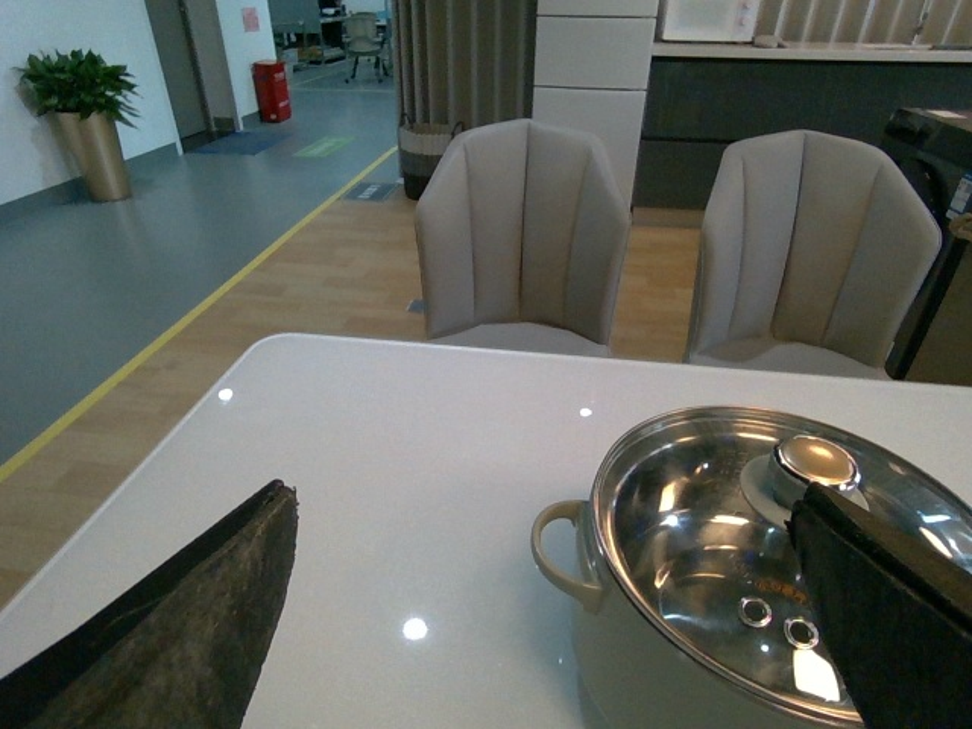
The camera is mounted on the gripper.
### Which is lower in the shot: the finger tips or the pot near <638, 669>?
the pot near <638, 669>

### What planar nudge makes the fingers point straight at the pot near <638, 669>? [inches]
right: 3.0, down: 9.5

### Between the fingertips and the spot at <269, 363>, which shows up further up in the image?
the spot at <269, 363>

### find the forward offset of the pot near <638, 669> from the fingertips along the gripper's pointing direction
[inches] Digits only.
5.2

